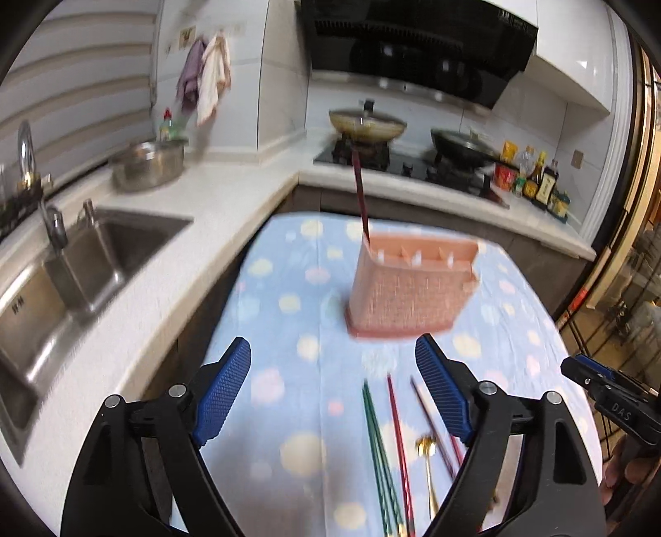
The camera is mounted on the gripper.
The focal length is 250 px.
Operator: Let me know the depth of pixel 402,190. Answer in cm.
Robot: Maybe 73.6 centimetres.
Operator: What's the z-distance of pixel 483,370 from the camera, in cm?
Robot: About 32.9 centimetres from the camera.
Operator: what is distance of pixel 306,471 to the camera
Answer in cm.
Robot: 21.0 centimetres.
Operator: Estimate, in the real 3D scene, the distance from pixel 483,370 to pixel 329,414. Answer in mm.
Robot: Around 252 millimetres, point to point.
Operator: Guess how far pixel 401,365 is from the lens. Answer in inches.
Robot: 13.1 inches or so.
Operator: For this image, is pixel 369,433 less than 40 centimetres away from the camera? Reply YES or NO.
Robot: YES
